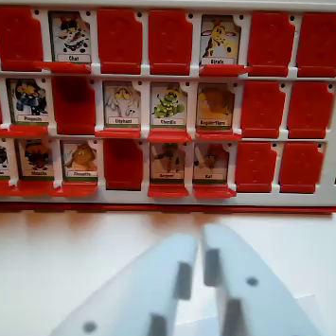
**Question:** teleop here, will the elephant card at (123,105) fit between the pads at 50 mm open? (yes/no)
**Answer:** Yes

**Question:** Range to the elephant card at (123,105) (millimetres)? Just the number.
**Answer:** 223

